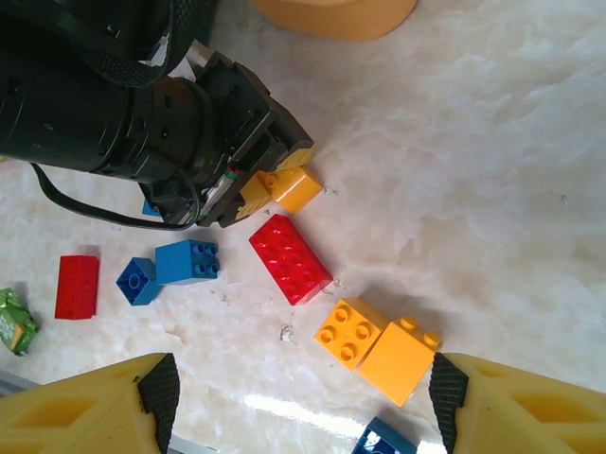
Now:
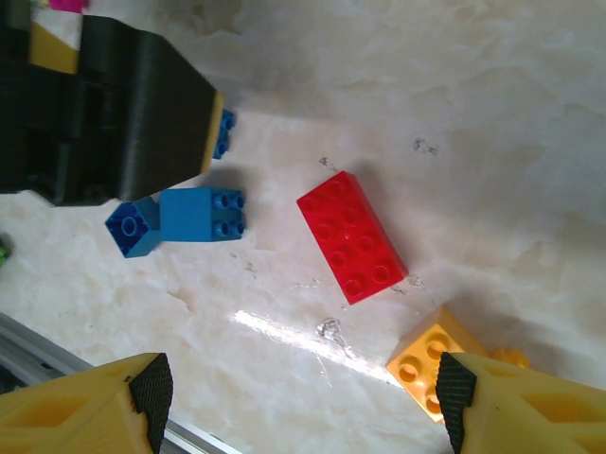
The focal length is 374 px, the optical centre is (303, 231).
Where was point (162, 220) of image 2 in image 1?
[157, 273]
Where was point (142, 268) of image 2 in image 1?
[145, 316]
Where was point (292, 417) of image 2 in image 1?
[267, 413]
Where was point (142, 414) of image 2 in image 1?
on the gripper
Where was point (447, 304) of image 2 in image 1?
[361, 295]
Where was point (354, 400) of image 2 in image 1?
[310, 386]
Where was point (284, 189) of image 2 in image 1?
[243, 236]
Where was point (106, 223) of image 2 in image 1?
[117, 282]
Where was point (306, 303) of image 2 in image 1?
[267, 316]
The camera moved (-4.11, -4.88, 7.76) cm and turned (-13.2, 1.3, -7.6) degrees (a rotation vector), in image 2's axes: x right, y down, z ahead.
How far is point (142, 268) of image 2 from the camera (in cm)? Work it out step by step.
Same point in image 1: (145, 316)
Lens distortion: small
Corrected for the turn = (145, 316) rotated by (13.2, -1.3, 7.6) degrees = (134, 207)
Disparity in y = 207 − 268 = -61 px
Pixels from centre = 207 − 231 = -24 px
Depth = (focal length × move down − pixels from centre × move ahead) ÷ disparity = (374 × (-4.88) − (-24) × 7.76) ÷ (-61) = (-1825.12 − (-186.24)) ÷ (-61) = -1638.88 ÷ (-61) = 26.9 cm
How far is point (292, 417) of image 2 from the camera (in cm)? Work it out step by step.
Same point in image 1: (267, 413)
Lens distortion: small
Corrected for the turn = (267, 413) rotated by (13.2, -1.3, 7.6) degrees = (245, 310)
Disparity in y = 310 − 417 = -107 px
Pixels from centre = 310 − 231 = 79 px
Depth = (focal length × move down − pixels from centre × move ahead) ÷ disparity = (374 × (-4.88) − 79 × 7.76) ÷ (-107) = (-1825.12 − 613.04) ÷ (-107) = -2438.16 ÷ (-107) = 22.8 cm
